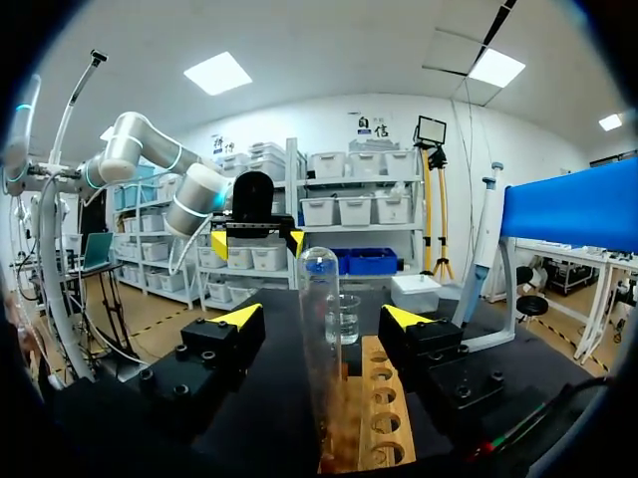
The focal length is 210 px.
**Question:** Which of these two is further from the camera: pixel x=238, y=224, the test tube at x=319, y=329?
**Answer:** pixel x=238, y=224

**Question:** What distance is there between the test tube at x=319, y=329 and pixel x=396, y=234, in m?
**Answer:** 2.30

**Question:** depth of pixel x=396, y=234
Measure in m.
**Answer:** 2.24

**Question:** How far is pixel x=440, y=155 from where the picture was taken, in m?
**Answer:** 1.63

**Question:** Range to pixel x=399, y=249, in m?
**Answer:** 2.24

